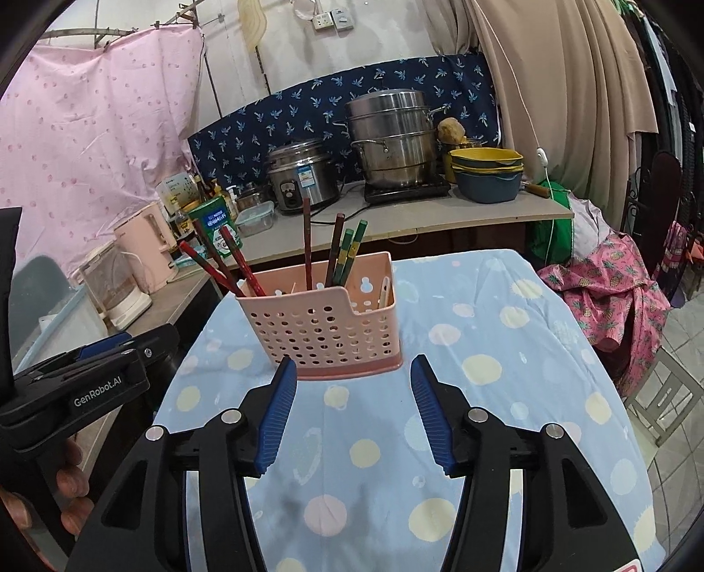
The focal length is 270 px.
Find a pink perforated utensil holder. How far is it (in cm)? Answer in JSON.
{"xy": [335, 334], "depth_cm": 31.9}
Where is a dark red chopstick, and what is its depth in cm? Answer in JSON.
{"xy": [225, 233], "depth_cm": 32.1}
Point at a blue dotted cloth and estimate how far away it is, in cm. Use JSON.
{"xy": [355, 493], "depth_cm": 22.8}
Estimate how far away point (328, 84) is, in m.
0.882
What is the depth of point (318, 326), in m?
0.311
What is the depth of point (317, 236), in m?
0.741
